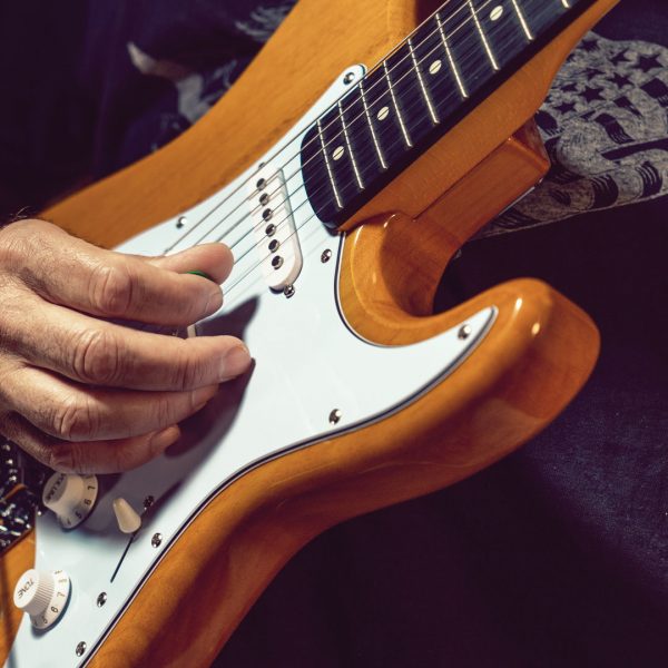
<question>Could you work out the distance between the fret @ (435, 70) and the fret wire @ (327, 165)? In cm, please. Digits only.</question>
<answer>8.1</answer>
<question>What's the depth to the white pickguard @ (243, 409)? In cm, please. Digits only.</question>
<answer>53.5</answer>
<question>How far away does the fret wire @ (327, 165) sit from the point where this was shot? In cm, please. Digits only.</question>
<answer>54.8</answer>
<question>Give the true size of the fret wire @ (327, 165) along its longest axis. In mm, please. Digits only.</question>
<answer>51</answer>
